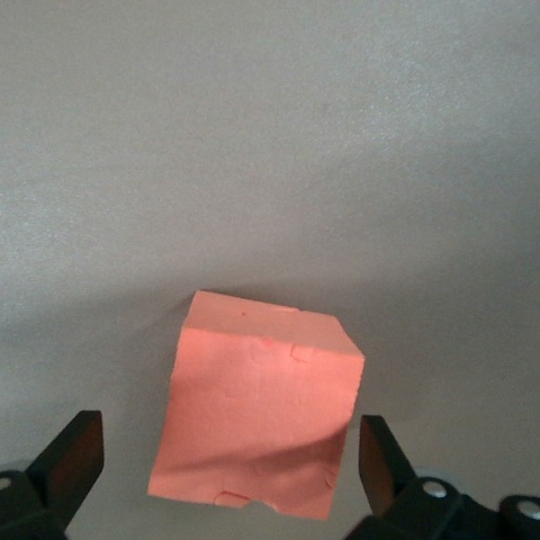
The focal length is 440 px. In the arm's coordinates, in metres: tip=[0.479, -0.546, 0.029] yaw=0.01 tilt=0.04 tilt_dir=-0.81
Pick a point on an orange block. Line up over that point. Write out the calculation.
Orange block: at (255, 412)
Spot straight below the gripper: (231, 439)
Offset right in the picture ≈ 0.009 m
Offset up in the picture ≈ 0.022 m
Picture right, in the arm's axes = (cos(yaw), sin(yaw)) = (cos(0.01), sin(0.01)) = (1.000, 0.010)
Picture up, in the arm's axes = (-sin(yaw), cos(yaw)) = (-0.010, 1.000)
Move = offset right * picture right + offset up * picture up = 0.009 * (1.000, 0.010) + 0.022 * (-0.010, 1.000) = (0.009, 0.022) m
New position = tip + move = (0.479, -0.546) + (0.009, 0.022) = (0.488, -0.524) m
Distance to move = sqrt(0.009^2 + 0.022^2) = 0.024 m
Lined up already (within 0.02 m)? 0.024 >= 0.02, so no
